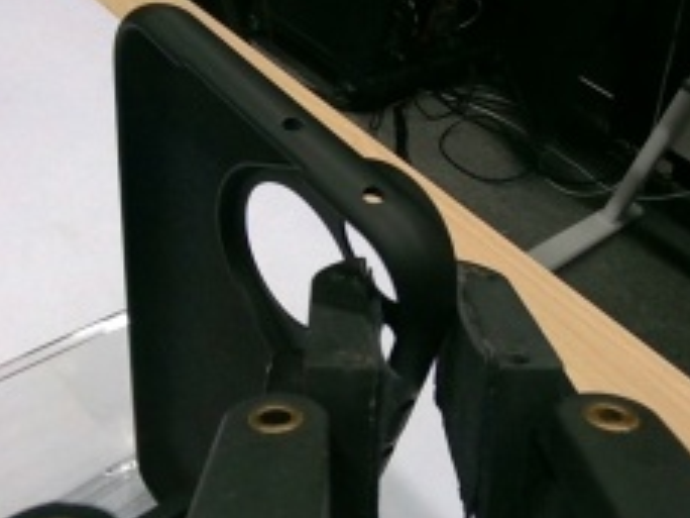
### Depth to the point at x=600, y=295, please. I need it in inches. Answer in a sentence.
Seen from the camera, the point at x=600, y=295 lies at a depth of 55.5in.

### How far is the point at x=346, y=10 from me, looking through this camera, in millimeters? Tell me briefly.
The point at x=346, y=10 lies at roughly 1572mm from the camera.

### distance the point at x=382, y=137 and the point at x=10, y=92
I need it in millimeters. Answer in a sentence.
In the real scene, the point at x=382, y=137 and the point at x=10, y=92 are separated by 1359mm, point to point.

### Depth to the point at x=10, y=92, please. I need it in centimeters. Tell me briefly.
The point at x=10, y=92 is at a depth of 37.3cm.

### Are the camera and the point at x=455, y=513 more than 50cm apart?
nope

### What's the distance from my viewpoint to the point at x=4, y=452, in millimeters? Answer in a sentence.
Looking through the camera, the point at x=4, y=452 is about 220mm away.

